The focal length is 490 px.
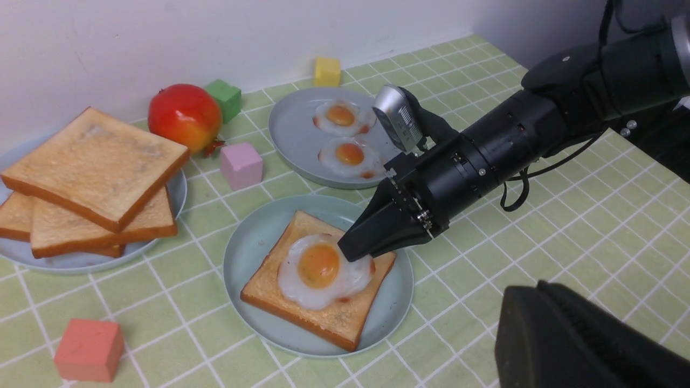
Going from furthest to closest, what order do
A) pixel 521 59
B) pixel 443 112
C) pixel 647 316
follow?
pixel 521 59, pixel 443 112, pixel 647 316

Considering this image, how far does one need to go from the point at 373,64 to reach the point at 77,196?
20.36 inches

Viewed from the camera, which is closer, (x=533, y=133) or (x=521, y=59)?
(x=533, y=133)

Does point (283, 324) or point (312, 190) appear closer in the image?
point (283, 324)

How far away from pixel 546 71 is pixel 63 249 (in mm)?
441

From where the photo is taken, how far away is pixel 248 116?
26.19 inches

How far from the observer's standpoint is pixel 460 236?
1.943 ft

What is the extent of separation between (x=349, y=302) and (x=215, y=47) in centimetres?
36.1

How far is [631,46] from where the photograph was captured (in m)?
0.36

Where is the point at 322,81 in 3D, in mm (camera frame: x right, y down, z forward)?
(-39, -173, 711)

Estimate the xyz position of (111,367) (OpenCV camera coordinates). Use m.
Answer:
(-0.185, 0.131, 0.383)

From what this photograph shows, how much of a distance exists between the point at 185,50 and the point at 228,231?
0.760 feet

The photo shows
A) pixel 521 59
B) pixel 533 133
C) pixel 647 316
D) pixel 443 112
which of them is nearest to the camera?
pixel 533 133

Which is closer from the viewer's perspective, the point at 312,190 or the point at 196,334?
the point at 196,334

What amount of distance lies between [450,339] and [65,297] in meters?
0.36

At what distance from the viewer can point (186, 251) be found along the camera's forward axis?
49.1 cm

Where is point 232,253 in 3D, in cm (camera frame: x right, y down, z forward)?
(-11.8, 5.4, 49.3)

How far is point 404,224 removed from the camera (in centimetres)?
40.0

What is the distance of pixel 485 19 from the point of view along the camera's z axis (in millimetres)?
935

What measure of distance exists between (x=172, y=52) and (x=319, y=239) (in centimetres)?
29.3

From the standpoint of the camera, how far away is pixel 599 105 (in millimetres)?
382

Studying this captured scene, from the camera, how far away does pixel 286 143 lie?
0.64 m

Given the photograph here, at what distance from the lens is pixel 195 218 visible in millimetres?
524
